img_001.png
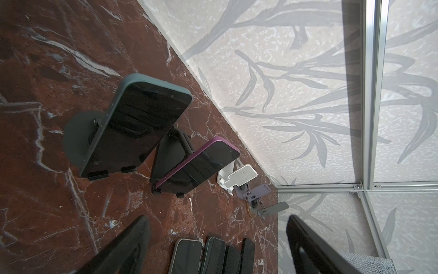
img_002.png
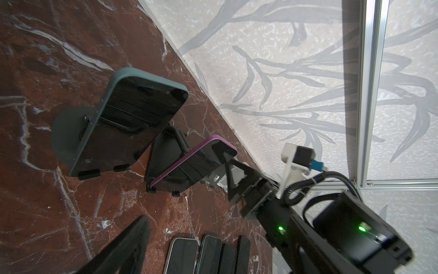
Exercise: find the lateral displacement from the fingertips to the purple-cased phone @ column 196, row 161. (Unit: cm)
The left/right displacement of the purple-cased phone @ column 196, row 161 relative to the tool tip is 3.1 centimetres left.
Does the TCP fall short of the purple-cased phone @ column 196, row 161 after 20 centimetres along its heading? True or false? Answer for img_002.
false
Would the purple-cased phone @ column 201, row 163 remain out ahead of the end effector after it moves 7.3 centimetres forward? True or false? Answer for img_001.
true
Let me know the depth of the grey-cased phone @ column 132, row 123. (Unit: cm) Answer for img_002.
The depth at the grey-cased phone @ column 132, row 123 is 14.8 centimetres.
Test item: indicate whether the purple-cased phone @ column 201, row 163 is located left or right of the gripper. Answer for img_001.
The purple-cased phone @ column 201, row 163 is positioned to the gripper's left.
